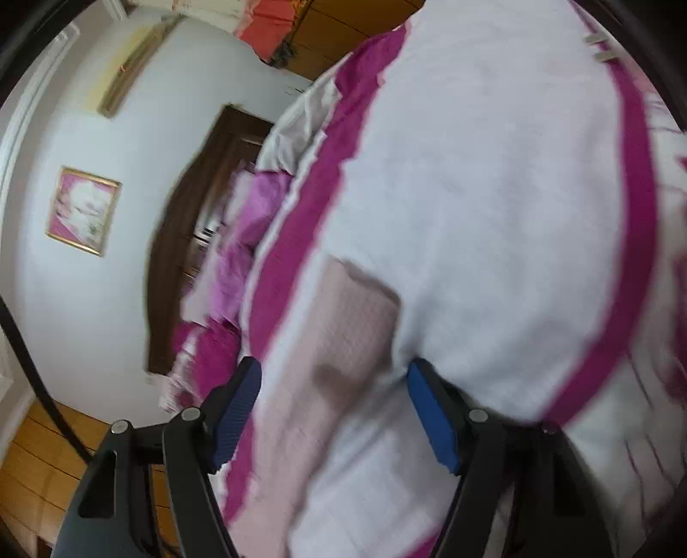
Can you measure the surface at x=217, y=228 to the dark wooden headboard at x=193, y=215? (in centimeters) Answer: 21.1 cm
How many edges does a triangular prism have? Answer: Nine edges
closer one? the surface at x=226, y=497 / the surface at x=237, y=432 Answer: the surface at x=237, y=432
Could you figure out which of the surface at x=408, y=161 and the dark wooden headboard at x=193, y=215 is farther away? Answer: the dark wooden headboard at x=193, y=215
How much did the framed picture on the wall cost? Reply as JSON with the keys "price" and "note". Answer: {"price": null, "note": "The price can't be told from the photo."}
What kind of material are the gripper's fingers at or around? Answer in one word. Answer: Fabric
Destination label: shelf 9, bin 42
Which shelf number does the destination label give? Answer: The label gives shelf 9.
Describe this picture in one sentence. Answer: A tilted view of a bedroom shows a bed with white and magenta bedding, a dark wooden headboard and a pale wall, with two gripper fingers in front.
